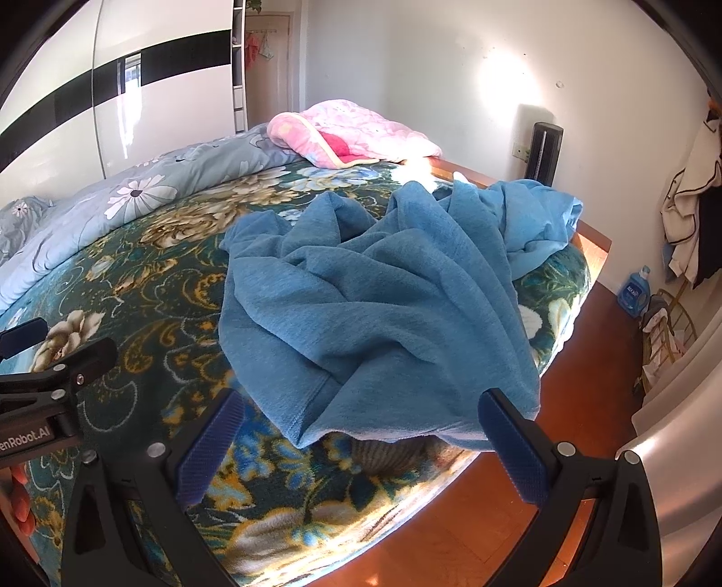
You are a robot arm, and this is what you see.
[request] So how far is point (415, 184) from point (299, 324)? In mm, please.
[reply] 152
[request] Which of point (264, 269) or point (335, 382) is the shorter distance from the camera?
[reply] point (335, 382)
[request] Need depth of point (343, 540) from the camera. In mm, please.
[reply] 124
